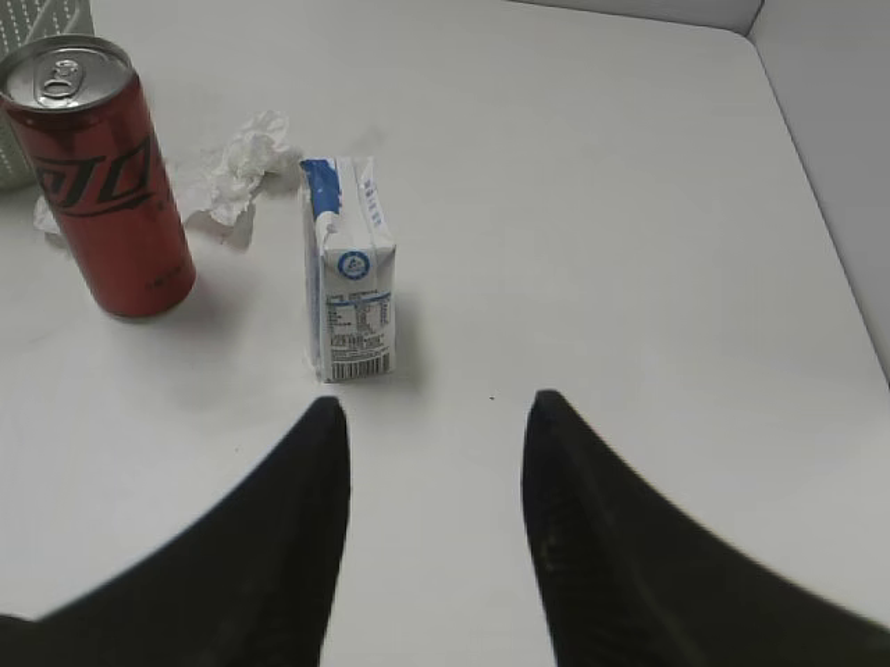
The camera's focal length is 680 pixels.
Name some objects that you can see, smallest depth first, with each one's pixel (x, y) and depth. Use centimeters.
- red soda can: [75, 104]; 27.7 cm
- white milk carton: [349, 243]; 29.4 cm
- crumpled white tissue: [221, 182]; 43.4 cm

